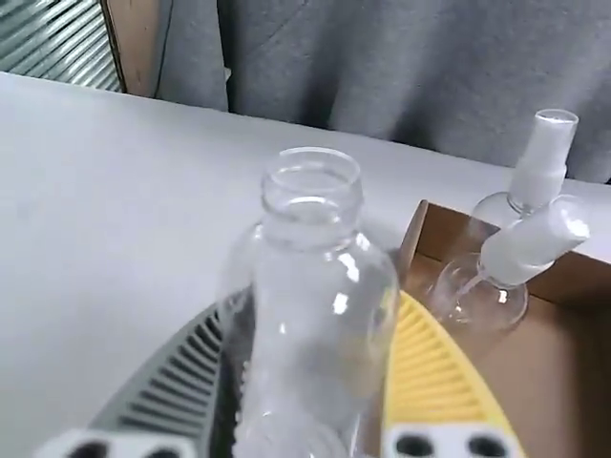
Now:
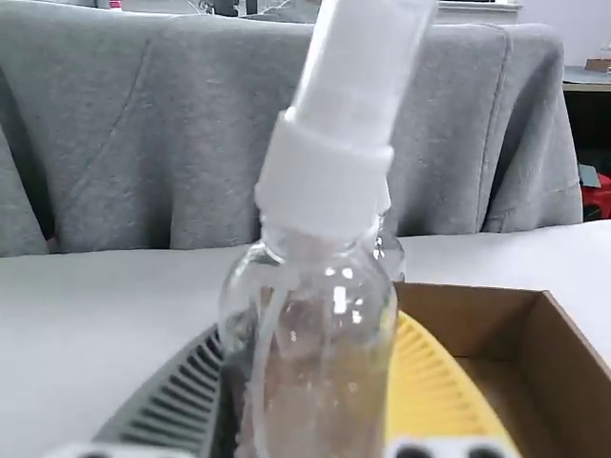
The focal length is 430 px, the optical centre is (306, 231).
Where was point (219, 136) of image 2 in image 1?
[406, 28]
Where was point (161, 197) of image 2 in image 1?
[335, 70]
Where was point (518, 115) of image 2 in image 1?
out of view
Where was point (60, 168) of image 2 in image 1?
[257, 21]
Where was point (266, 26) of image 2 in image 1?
out of view
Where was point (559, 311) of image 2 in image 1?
out of view
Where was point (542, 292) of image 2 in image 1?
out of view
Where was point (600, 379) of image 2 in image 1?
out of view
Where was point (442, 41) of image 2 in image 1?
out of view
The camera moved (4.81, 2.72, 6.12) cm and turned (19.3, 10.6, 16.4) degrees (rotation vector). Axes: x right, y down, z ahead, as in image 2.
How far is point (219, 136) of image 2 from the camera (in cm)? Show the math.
Same point in image 1: (406, 28)
Lens distortion: small
Without the rotation = (406, 28) rotated by (-19.3, -10.6, -16.4) degrees = (285, 180)
Parallax in x = 285 − 219 = 66 px
Pixels from centre = 285 − 306 = -21 px
Depth = (focal length × move right − pixels from centre × move ahead) ÷ parallax = (430 × 4.81 − (-21) × 6.12) ÷ 66 = (2068.3 − (-128.52)) ÷ 66 = 2196.82 ÷ 66 = 33.3 cm
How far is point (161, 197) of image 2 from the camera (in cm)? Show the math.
Same point in image 1: (335, 70)
Lens distortion: small
Without the rotation = (335, 70) rotated by (-19.3, -10.6, -16.4) degrees = (232, 229)
Parallax in x = 232 − 161 = 71 px
Pixels from centre = 232 − 306 = -74 px
Depth = (focal length × move right − pixels from centre × move ahead) ÷ parallax = (430 × 4.81 − (-74) × 6.12) ÷ 71 = (2068.3 − (-452.88)) ÷ 71 = 2521.18 ÷ 71 = 35.5 cm
